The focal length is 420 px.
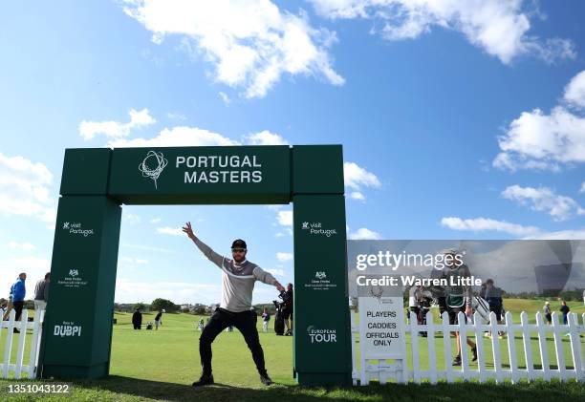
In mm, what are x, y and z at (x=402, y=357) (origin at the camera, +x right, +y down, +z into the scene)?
(1767, 2509, 6797)

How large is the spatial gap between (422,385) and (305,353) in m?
1.85

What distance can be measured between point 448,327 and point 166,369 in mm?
5215

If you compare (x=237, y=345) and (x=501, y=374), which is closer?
(x=501, y=374)

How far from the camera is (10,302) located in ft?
43.3

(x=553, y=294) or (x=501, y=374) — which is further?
(x=553, y=294)

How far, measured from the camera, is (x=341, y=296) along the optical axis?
7043mm

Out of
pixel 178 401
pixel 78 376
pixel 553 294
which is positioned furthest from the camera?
pixel 553 294

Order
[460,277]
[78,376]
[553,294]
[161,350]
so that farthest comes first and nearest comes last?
1. [553,294]
2. [161,350]
3. [460,277]
4. [78,376]

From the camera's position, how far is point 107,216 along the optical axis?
785 centimetres

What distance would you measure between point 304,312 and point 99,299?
145 inches

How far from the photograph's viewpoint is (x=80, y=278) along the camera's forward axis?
7512 millimetres

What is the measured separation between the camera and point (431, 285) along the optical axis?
30.1 ft

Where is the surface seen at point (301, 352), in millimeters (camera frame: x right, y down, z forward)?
(147, 2460, 6875)

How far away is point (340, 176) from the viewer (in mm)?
7492

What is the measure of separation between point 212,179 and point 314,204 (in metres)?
1.90

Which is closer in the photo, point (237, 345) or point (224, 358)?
point (224, 358)

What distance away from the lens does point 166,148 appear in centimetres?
787

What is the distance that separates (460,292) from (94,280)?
23.1ft

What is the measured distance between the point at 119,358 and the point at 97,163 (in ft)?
15.6

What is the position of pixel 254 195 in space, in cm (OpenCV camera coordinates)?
(-68, -10, 766)

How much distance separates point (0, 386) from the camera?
257 inches

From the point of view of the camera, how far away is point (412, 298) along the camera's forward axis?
13977 mm
